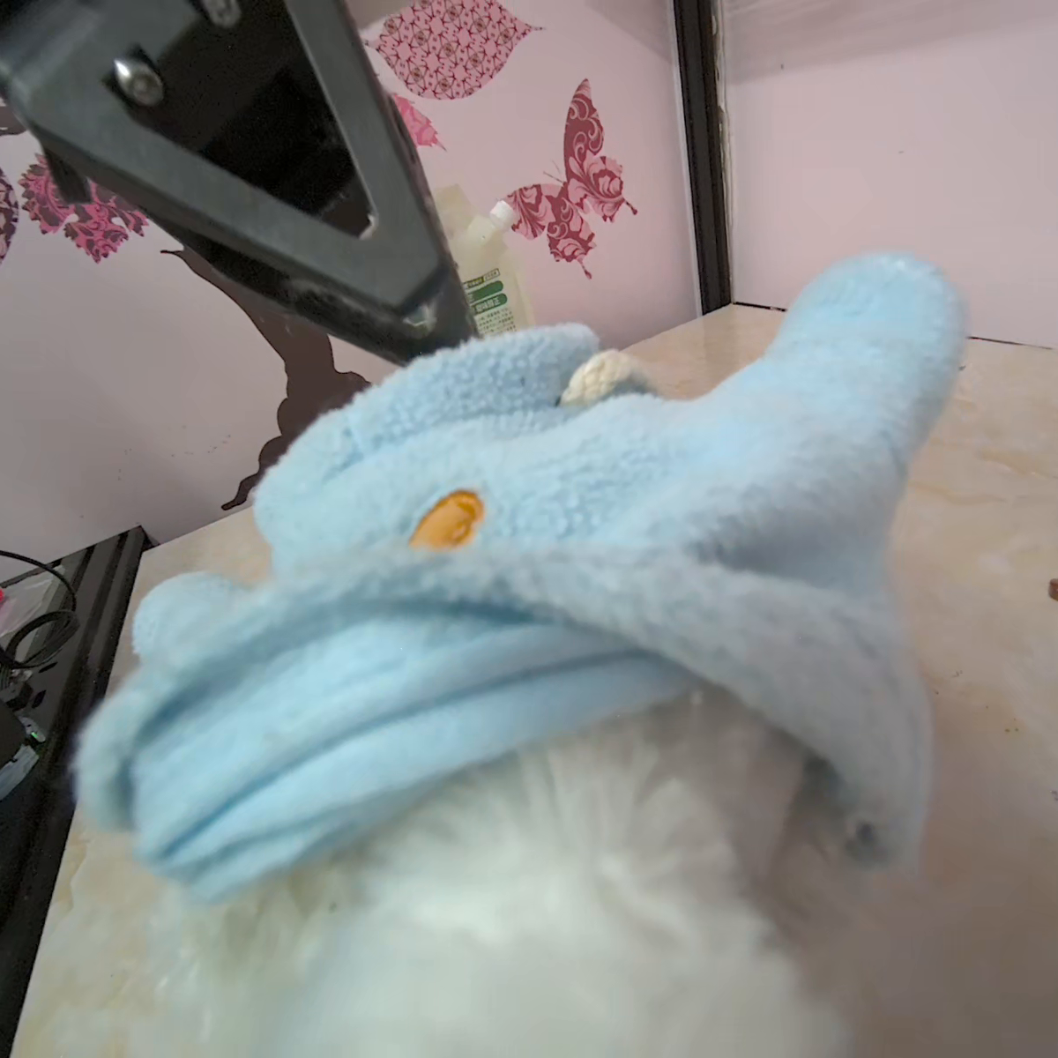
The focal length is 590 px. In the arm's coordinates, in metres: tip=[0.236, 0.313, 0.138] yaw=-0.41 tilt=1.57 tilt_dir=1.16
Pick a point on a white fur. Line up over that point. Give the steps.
White fur: pixel (485, 894)
Going straight down, the gripper lands: below the image
Offset right in the image ≈ 0.001 m
Offset up in the image ≈ -0.028 m, ignoring height (the point only appears above the landing spot because of the viewpoint)
Image right, in the arm's axes = (cos(yaw), sin(yaw)) = (cos(-0.41), sin(-0.41)) = (0.917, -0.399)
Image up, in the arm's axes = (-sin(yaw), cos(yaw)) = (0.399, 0.917)
Move = offset right × image right + offset up × image up = 0.001 × (0.917, -0.399) + (-0.028) × (0.399, 0.917) = (-0.010, -0.026) m
Target = tip + move = (0.236, 0.313) + (-0.010, -0.026) = (0.226, 0.287) m
Length of the move = √((-0.010)² + (-0.026)²) = 0.028 m
Lined up before the move (within 0.02 m)? 0.028 ≥ 0.02, so no
